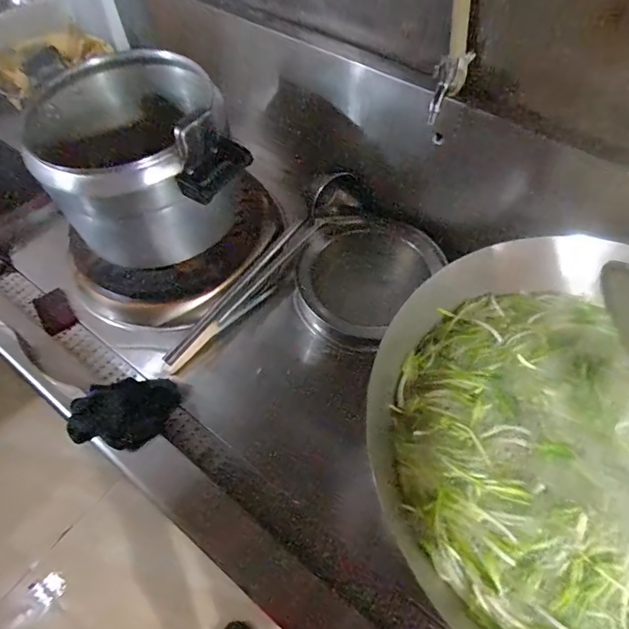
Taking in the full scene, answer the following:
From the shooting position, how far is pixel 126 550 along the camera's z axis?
53.29 inches

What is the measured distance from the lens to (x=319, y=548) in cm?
78.8

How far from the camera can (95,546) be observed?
1.336 metres

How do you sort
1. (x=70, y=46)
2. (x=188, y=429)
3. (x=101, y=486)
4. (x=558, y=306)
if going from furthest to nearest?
(x=101, y=486) → (x=70, y=46) → (x=188, y=429) → (x=558, y=306)

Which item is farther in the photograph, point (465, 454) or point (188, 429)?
point (188, 429)

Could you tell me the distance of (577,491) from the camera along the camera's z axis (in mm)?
545

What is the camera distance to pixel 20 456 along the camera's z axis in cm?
127.7

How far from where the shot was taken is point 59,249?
1.029 m

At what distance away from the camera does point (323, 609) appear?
0.771 metres

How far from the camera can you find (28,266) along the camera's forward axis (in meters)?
0.985

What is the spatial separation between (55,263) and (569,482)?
3.594ft

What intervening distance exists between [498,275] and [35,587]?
1463 mm

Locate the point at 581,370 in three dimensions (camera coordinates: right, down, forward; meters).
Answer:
(0.383, 0.080, 0.637)

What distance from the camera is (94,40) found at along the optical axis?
1.233m

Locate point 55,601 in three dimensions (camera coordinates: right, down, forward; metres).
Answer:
(-0.744, 0.824, 1.278)

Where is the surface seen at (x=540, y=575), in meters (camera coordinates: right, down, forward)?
(0.253, 0.291, 0.497)

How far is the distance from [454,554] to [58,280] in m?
1.033

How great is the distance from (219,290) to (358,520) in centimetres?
50.3

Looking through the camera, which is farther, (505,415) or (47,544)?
(47,544)

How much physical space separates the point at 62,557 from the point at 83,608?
15.5 cm

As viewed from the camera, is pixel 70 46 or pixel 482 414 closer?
pixel 482 414

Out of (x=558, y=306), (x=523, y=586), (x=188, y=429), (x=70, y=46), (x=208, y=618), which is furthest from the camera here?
(x=208, y=618)

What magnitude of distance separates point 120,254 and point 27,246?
0.260m
